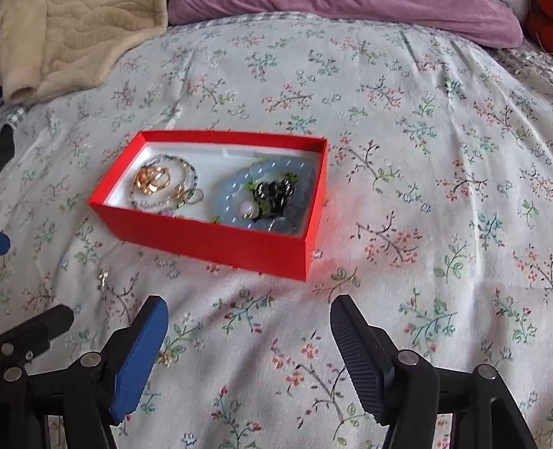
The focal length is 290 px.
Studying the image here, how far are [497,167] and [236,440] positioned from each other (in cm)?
33.2

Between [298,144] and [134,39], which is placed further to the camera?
[134,39]

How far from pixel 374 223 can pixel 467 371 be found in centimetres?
13.8

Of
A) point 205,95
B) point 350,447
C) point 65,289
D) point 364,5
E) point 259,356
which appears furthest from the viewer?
point 364,5

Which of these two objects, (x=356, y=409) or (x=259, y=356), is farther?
(x=259, y=356)

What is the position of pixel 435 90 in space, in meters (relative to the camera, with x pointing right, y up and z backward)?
(0.202, 0.165, -0.299)

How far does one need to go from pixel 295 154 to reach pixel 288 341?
0.140m

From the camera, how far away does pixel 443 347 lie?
0.535 ft

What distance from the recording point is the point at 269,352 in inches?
7.02

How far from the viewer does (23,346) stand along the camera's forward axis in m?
0.091

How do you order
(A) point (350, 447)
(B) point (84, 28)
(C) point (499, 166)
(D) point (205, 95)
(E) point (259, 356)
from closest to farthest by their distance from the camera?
(A) point (350, 447)
(E) point (259, 356)
(C) point (499, 166)
(D) point (205, 95)
(B) point (84, 28)

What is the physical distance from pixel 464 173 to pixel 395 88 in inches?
5.62

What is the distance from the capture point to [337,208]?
0.243m

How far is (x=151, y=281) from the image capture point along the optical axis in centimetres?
21.5

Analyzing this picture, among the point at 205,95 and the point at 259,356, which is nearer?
the point at 259,356

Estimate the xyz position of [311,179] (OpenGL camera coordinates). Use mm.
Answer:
(25, 31, -202)

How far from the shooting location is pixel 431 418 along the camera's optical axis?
0.164 feet

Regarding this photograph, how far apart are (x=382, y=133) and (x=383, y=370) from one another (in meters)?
0.262

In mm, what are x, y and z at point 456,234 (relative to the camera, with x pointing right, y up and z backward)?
(149, -8, -208)

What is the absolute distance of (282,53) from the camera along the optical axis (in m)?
0.355

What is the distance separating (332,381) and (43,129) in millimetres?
690

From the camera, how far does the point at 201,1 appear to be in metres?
0.501

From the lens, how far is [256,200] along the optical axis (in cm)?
21.1
